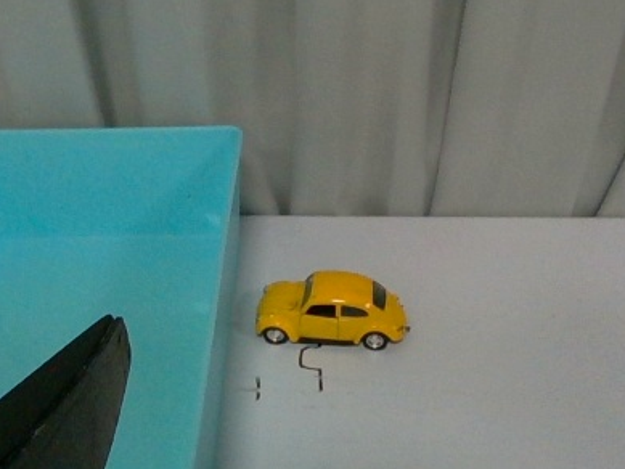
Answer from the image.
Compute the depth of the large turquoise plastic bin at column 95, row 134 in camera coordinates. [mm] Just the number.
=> 499
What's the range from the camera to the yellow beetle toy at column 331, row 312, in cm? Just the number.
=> 44.2
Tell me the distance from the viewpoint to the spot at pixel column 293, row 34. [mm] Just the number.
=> 492
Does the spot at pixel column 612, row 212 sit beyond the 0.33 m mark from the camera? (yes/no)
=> Yes.
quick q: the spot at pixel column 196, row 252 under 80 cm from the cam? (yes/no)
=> Yes.
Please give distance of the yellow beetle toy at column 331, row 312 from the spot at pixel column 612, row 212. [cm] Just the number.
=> 31.7
